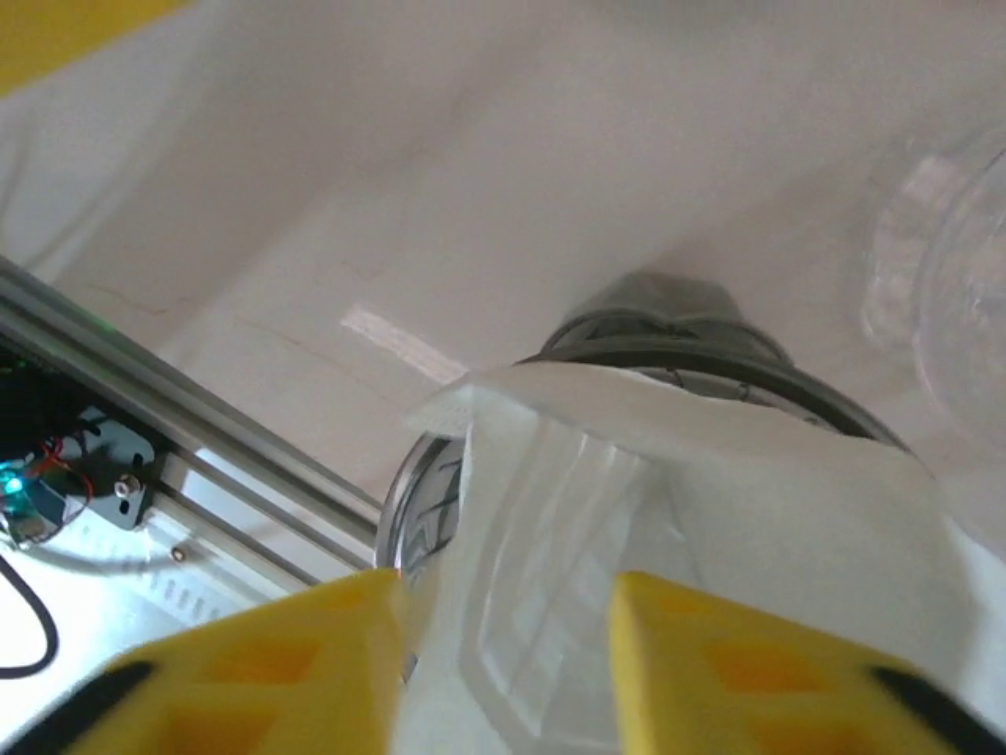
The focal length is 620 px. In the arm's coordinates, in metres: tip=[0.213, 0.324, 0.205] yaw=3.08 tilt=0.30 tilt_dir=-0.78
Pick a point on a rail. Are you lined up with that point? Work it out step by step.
Rail: at (189, 425)
Where the gripper would land: (606, 341)
Gap right in the image ≈ -0.230 m
Gap up in the image ≈ -0.060 m
Image right, in the arm's axes = (cos(yaw), sin(yaw)) = (cos(3.08), sin(3.08)) = (-0.998, 0.062)
Image up, in the arm's axes = (-sin(yaw), cos(yaw)) = (-0.062, -0.998)
Move = gap right * image right + gap up * image up = -0.230 * (-0.998, 0.062) + (-0.060) * (-0.062, -0.998) = (0.233, 0.046) m
New position = tip + move = (0.213, 0.324) + (0.233, 0.046) = (0.446, 0.370) m
Length of the move = sqrt(0.233^2 + 0.046^2) = 0.237 m
Lined up (within 0.02 m)? 0.237 >= 0.02, so no
